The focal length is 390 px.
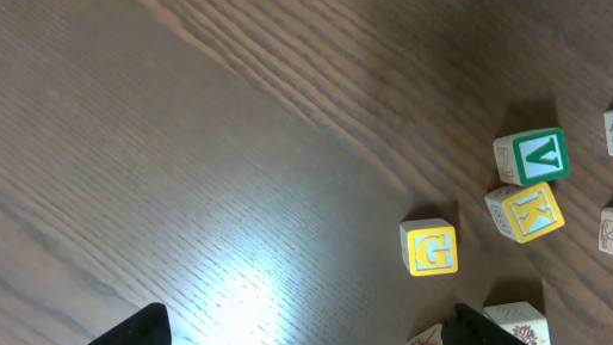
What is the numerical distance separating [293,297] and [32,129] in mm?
233

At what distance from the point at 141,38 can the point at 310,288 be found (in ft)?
0.71

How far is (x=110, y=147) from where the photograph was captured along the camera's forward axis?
0.28 meters

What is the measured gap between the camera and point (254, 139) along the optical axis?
0.28 m

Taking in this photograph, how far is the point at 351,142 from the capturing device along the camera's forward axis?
27.3 cm

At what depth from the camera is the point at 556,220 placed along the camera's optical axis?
237mm

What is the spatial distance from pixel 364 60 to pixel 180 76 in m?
0.13

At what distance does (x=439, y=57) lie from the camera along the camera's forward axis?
26.6cm

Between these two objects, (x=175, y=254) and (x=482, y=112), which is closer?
(x=482, y=112)

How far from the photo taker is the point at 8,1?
11.22 inches

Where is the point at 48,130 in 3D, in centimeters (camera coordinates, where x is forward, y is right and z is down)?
(28.8, -19.4, -3.1)

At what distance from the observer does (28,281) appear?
0.30 metres

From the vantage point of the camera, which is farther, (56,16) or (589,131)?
(56,16)

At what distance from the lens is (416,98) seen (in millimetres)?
268

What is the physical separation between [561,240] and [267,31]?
0.25 metres

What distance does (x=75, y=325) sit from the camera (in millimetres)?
296

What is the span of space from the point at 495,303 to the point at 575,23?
0.20m

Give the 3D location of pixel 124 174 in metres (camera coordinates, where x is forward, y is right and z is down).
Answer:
(0.286, -0.135, 0.002)

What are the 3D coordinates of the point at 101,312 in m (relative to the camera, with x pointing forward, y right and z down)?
(0.294, -0.160, 0.109)

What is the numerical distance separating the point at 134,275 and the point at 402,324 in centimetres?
20.4
